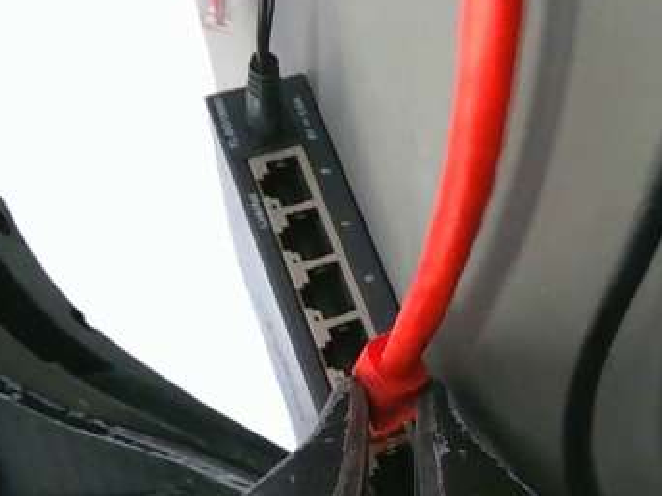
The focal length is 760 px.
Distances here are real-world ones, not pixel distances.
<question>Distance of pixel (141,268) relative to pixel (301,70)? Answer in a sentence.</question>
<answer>Taking depth into account, pixel (301,70) and pixel (141,268) are 0.414 m apart.</answer>
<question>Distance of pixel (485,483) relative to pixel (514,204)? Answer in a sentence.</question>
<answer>Taking depth into account, pixel (514,204) and pixel (485,483) are 0.035 m apart.</answer>
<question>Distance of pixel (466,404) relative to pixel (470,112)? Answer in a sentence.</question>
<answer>Taking depth into account, pixel (470,112) and pixel (466,404) are 0.073 m apart.</answer>
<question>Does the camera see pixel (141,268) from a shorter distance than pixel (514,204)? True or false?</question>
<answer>False.</answer>
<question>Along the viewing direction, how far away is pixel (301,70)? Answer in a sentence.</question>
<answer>Along the camera's viewing axis, pixel (301,70) is 0.193 m out.</answer>
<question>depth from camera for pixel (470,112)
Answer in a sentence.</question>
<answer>The distance from the camera to pixel (470,112) is 0.079 m.</answer>
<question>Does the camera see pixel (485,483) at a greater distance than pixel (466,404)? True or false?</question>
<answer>False.</answer>
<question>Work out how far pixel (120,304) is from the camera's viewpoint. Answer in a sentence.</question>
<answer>The depth of pixel (120,304) is 0.596 m.</answer>
